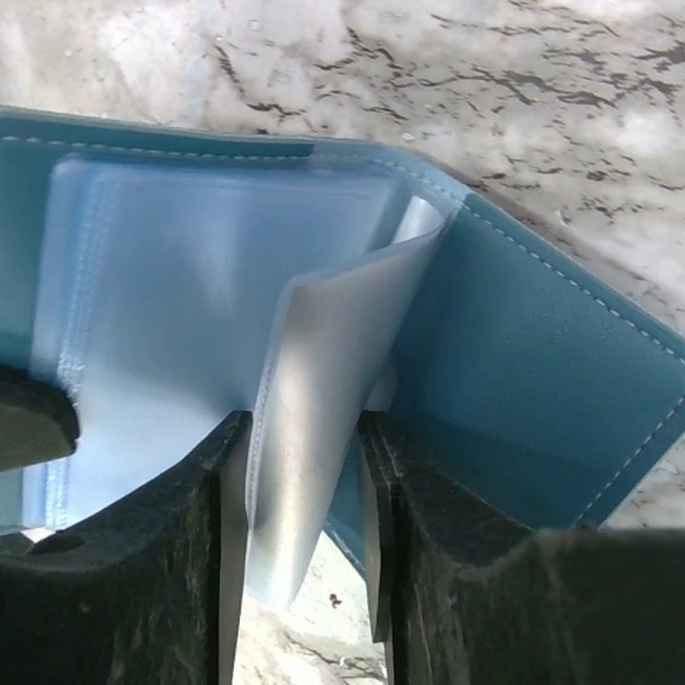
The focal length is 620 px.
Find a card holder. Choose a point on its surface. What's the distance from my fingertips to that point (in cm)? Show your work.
Where the fingertips would meet: pixel (307, 423), depth ≈ 14.9 cm
Card holder: pixel (164, 234), depth ≈ 11.9 cm
Ahead = object depth − fingertip depth = 11.9 − 14.9 = -3.0 cm
Right of the fingertips ≈ -2.6 cm
Down from the fingertips ≈ -4.0 cm
Straight-line distance = √(ahead² + right² + down²) = √((-3.0)² + (-2.6)² + (-4.0)²) = 5.6 cm
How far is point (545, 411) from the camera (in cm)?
12.9
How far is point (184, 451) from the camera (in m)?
0.147
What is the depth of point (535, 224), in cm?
12.8
